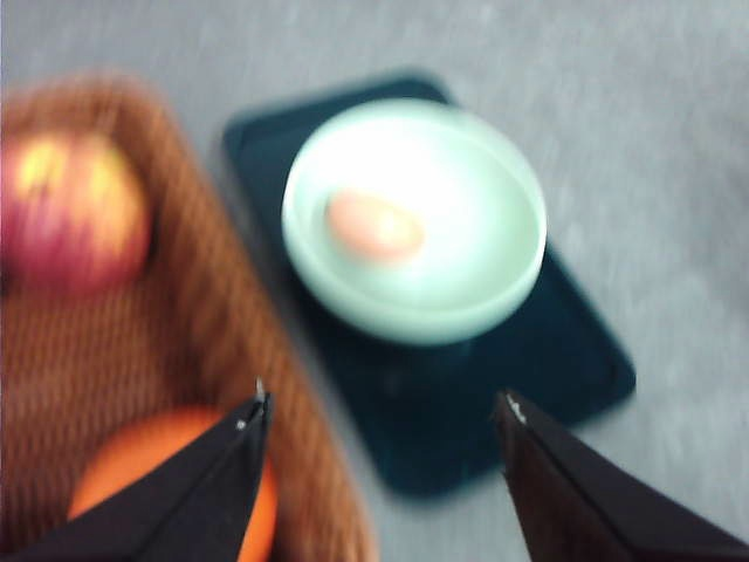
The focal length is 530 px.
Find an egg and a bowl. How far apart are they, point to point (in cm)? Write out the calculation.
Egg: at (372, 227), depth ≈ 32.3 cm
Bowl: at (419, 155), depth ≈ 32.6 cm
Difference across the image ≈ 5.3 cm
Depth difference = 32.6 - 32.3 = 0.3 cm
Total distance = sqrt(difference across the image^2 + depth difference^2) = sqrt(5.3^2 + 0.3^2) = 5.3 cm
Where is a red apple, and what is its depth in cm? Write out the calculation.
Pixel: (76, 213)
Opposite edges: (76, 134), (76, 293)
Apparent size = 293 - 134 = 159 px
True size ≈ 7.4 cm
Depth = focal length * true size / apparent size = 530 * 7.4 / 159 = 24.7 cm
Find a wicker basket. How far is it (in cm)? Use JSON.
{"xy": [189, 334], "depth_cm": 27.9}
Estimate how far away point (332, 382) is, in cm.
28.8
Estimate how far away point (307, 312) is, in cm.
30.3
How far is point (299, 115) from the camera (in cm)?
36.3
